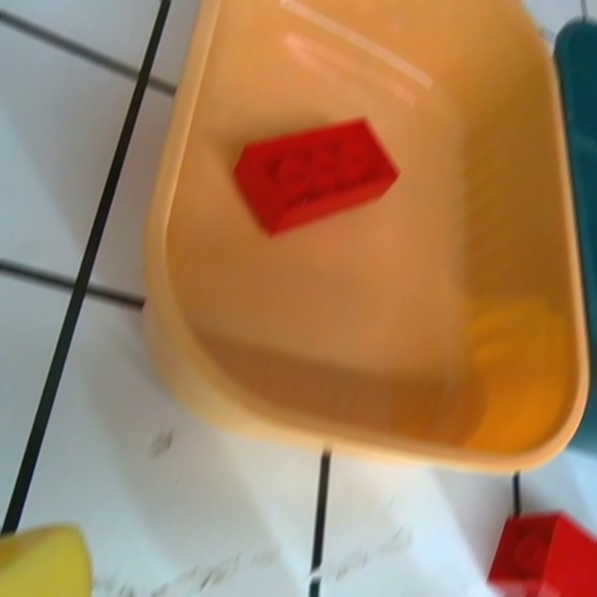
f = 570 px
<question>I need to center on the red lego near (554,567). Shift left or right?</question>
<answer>right</answer>
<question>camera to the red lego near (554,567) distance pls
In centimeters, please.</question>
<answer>22.1 cm</answer>
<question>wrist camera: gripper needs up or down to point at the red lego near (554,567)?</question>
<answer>down</answer>
